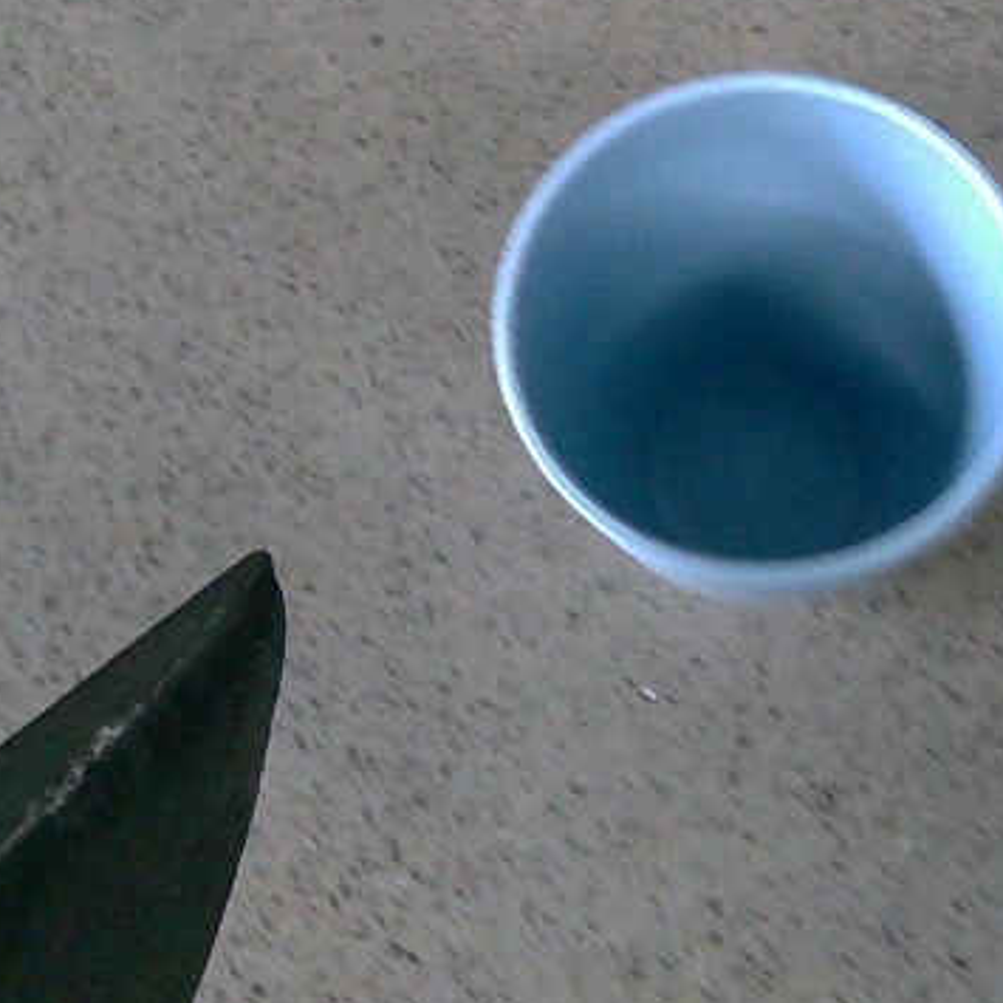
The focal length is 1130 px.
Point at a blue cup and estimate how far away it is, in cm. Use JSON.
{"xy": [775, 300], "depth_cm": 23.1}
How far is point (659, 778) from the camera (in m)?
0.238
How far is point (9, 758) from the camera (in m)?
0.073
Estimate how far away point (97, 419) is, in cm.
27.6
